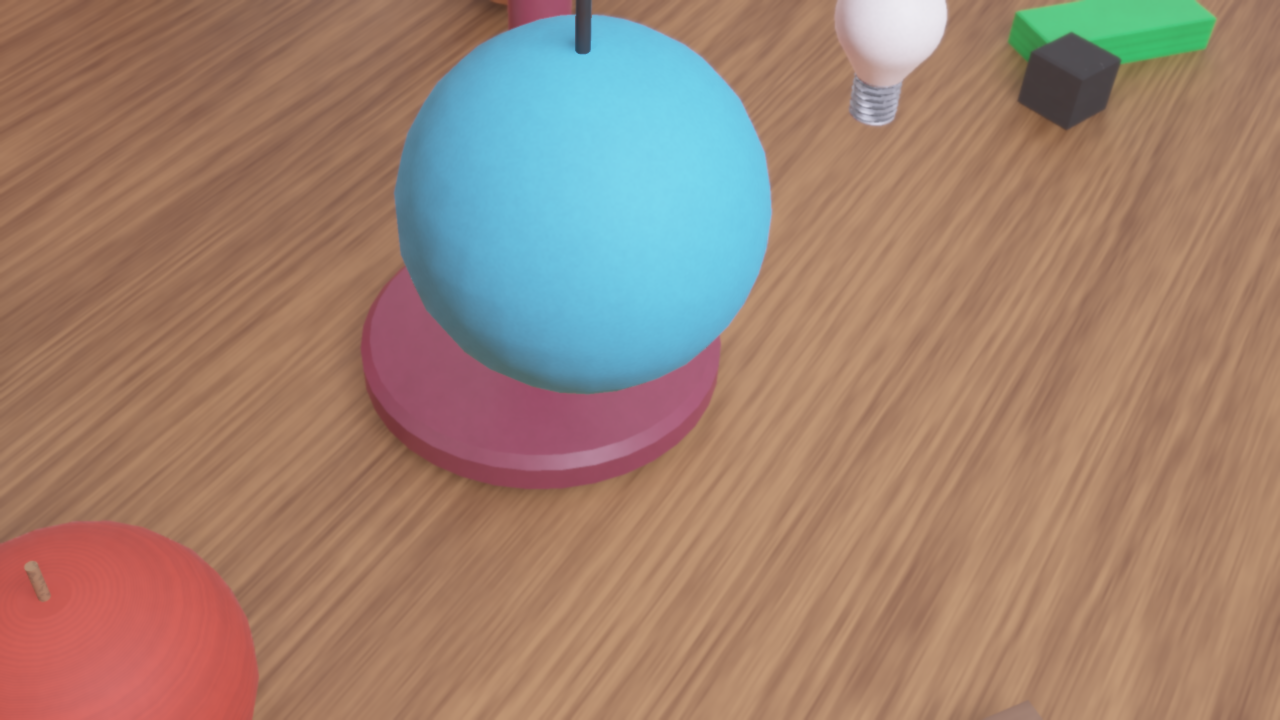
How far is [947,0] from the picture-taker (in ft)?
1.968

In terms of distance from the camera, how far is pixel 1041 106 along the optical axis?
536 mm

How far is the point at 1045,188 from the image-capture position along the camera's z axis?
50.5cm

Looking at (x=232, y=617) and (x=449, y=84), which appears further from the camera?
(x=232, y=617)

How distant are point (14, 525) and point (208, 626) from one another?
0.382ft

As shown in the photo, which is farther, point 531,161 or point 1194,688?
point 1194,688

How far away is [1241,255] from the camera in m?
0.483

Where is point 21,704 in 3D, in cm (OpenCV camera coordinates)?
(-12.0, 6.7, 26.7)

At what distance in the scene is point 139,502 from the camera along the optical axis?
383mm

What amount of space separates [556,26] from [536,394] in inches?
7.23

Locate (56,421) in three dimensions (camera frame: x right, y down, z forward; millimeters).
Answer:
(-170, 18, 403)

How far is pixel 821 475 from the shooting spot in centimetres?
40.1

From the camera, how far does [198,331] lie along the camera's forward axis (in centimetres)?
43.3

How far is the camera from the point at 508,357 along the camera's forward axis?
23.2 centimetres

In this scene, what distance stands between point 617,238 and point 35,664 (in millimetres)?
149

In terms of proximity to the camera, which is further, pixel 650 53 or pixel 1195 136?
pixel 1195 136

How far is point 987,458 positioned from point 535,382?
210 mm
